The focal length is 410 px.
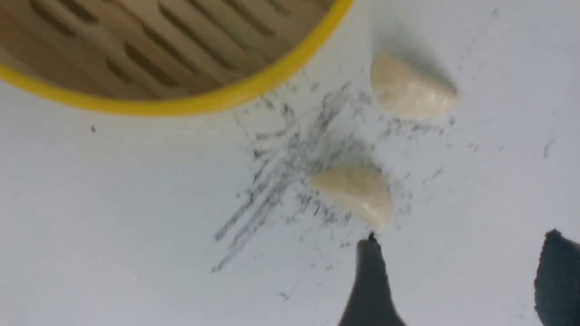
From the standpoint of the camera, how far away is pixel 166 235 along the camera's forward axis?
25.5cm

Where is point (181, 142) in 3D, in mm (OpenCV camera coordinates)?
(-71, -17, 249)

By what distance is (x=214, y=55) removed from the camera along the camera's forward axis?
0.719ft

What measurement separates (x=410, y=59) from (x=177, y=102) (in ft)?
0.481

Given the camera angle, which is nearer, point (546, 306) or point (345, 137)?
point (546, 306)

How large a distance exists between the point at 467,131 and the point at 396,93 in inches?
2.07

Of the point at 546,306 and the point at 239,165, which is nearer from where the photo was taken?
the point at 546,306

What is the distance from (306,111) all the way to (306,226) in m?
0.072

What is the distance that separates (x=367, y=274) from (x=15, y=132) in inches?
9.31

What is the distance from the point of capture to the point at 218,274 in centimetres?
26.0

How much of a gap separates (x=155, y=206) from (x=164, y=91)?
0.247 feet

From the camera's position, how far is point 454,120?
0.856 ft

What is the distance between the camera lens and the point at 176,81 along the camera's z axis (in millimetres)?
216

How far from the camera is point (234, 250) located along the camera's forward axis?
25.9 centimetres

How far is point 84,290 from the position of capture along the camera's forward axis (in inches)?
10.05

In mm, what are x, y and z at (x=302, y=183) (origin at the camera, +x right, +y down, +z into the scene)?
(2, 8, 257)

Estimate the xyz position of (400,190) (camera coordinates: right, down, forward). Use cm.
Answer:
(6.5, 1.3, 26.3)

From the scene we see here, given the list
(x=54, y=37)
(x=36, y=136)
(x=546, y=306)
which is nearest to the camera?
(x=546, y=306)

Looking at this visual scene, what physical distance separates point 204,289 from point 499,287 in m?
0.194

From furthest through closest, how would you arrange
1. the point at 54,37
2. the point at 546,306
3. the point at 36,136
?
the point at 36,136 → the point at 54,37 → the point at 546,306

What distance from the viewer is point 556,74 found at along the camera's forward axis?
26.4 cm

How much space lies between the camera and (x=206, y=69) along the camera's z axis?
0.218m

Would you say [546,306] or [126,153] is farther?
[126,153]
